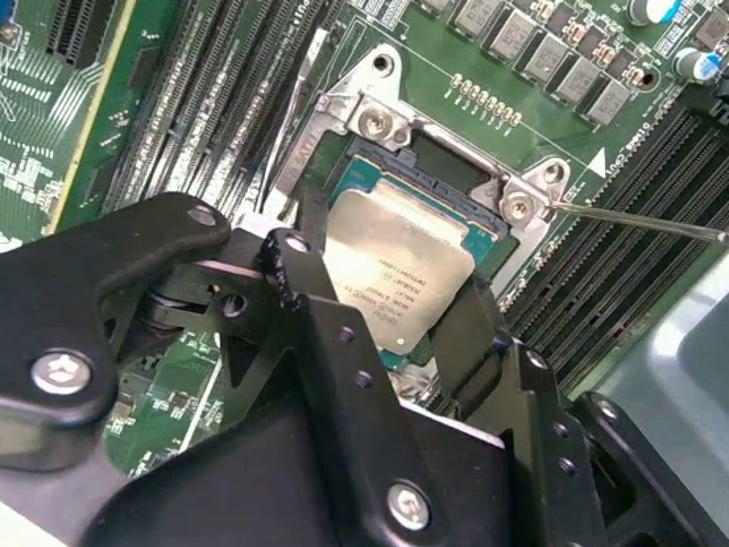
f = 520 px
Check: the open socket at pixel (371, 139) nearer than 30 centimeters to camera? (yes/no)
yes
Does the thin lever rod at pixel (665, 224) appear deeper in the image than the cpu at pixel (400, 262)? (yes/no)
no
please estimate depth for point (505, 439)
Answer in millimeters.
96 millimeters
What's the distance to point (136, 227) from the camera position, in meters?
0.090 meters
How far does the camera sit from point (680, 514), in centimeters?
9.1 centimeters
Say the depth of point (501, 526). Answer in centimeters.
7.5 centimeters
